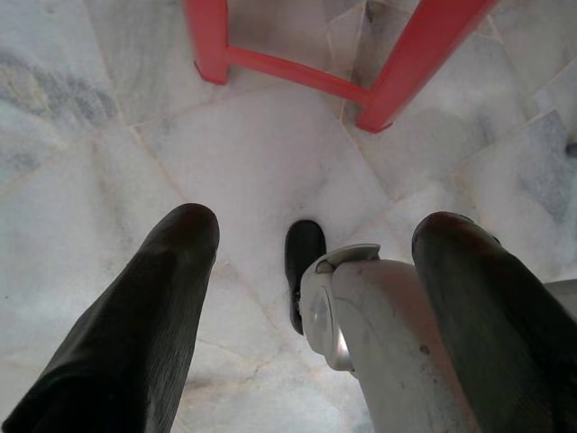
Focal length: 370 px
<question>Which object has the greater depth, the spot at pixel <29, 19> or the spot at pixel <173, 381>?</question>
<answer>The spot at pixel <29, 19>.</answer>
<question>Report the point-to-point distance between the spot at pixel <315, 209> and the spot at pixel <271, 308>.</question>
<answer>18.4 centimetres.</answer>
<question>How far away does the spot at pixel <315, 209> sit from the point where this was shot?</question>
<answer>62.3 centimetres.</answer>
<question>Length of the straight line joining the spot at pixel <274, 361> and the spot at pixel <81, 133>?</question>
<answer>49.7 centimetres.</answer>
